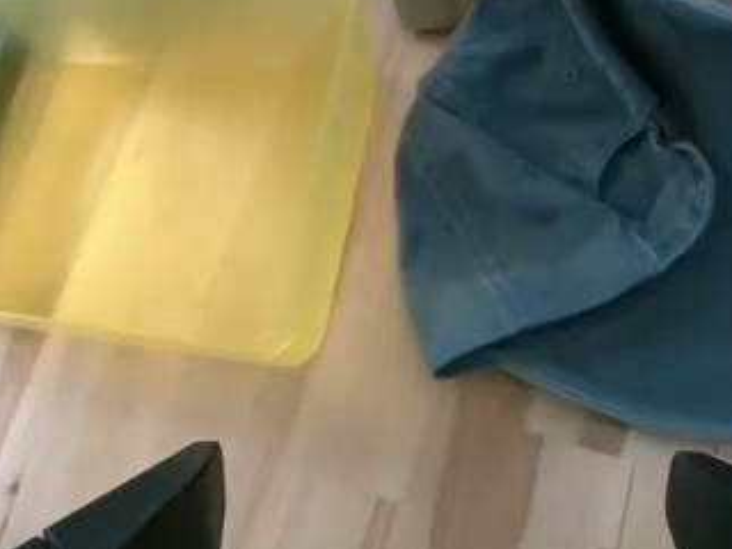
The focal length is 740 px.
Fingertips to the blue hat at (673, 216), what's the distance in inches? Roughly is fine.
The gap is 10 inches.
